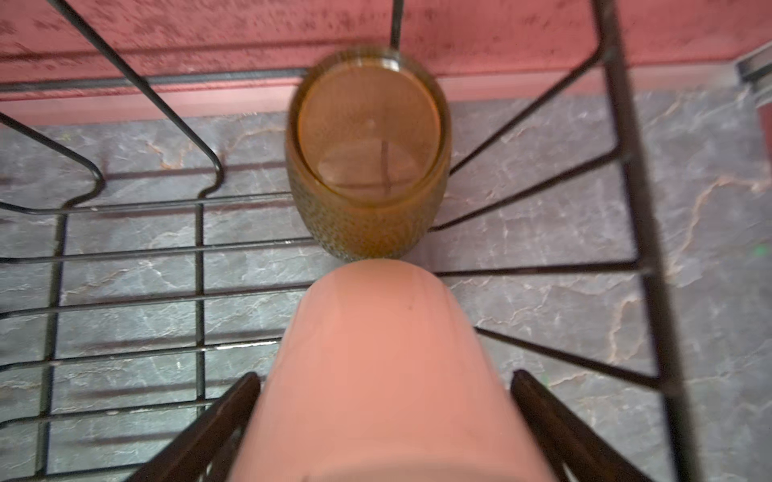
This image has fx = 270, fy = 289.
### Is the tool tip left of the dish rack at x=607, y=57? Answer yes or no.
Yes.

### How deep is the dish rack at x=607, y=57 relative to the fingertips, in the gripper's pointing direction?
Around 2.0 cm.

